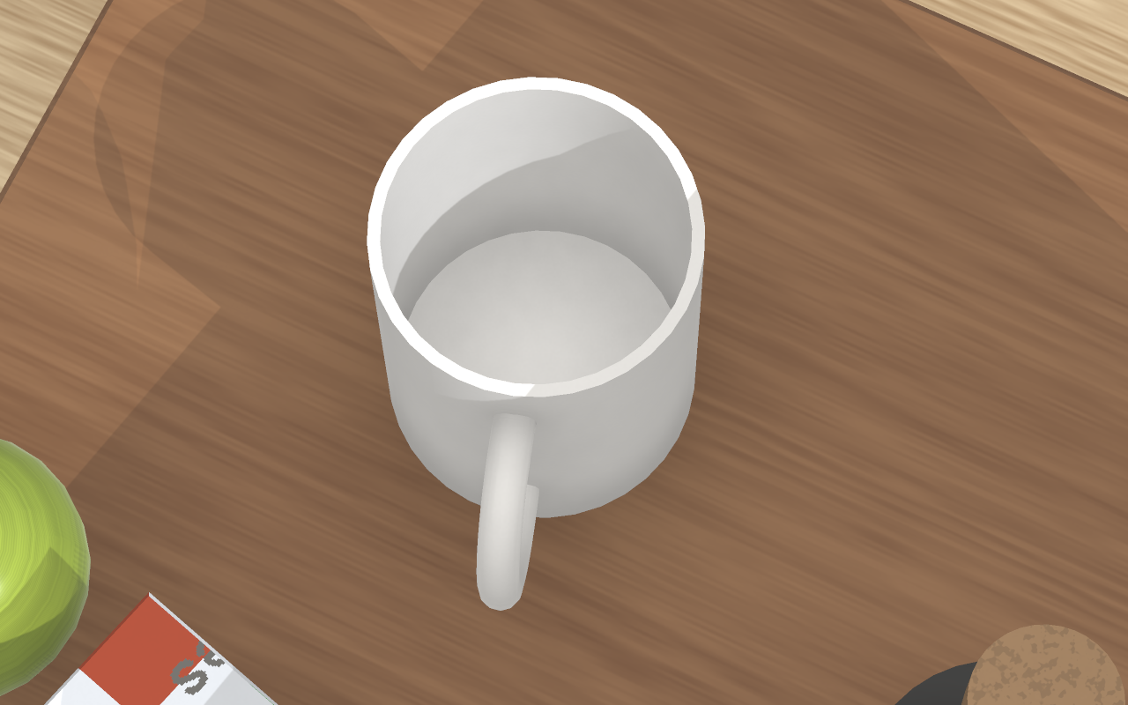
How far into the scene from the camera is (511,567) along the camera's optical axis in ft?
3.210

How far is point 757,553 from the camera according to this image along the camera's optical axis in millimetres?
1055

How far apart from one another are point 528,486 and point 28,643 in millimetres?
126

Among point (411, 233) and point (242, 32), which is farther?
point (242, 32)

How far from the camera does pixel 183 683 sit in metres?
0.957

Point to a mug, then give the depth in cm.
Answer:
[537,292], 107.2 cm

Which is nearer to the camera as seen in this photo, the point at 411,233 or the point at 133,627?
the point at 133,627

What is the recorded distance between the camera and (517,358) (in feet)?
3.499

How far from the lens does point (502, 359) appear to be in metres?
1.067

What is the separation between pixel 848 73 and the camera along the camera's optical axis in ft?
3.586

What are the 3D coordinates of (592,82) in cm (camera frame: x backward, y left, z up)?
(-109.3, -0.7, 6.9)

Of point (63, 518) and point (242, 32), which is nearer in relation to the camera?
point (63, 518)

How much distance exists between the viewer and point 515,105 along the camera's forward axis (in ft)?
3.248

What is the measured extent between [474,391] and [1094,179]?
20.3 centimetres

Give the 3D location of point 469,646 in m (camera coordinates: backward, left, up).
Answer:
(-1.049, 0.023, -0.072)

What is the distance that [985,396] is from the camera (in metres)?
1.067

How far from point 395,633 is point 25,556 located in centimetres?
10.1

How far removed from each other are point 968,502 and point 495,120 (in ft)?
0.527
